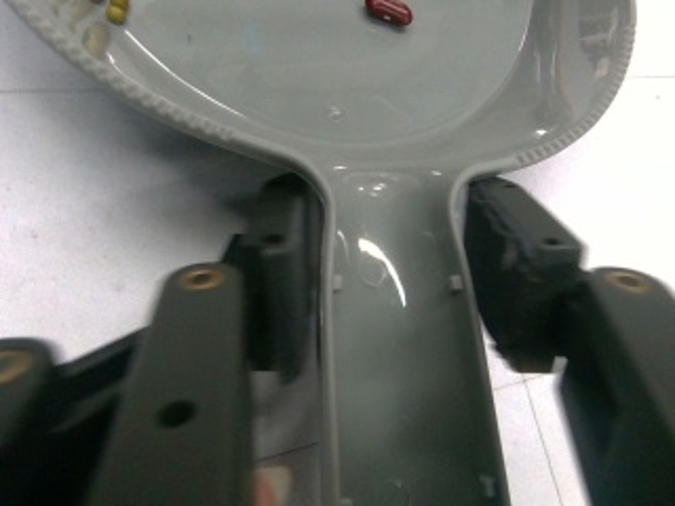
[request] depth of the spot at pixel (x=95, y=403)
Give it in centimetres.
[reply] Roughly 6.3 centimetres.
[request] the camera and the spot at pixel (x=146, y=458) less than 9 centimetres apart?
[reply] Yes.
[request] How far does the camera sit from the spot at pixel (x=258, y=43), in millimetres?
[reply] Roughly 115 millimetres.
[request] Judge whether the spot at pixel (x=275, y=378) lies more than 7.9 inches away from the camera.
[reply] No.
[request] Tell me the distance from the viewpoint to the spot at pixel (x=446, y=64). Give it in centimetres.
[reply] Roughly 12.7 centimetres.
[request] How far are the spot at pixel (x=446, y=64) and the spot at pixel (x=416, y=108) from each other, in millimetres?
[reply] Roughly 18 millimetres.
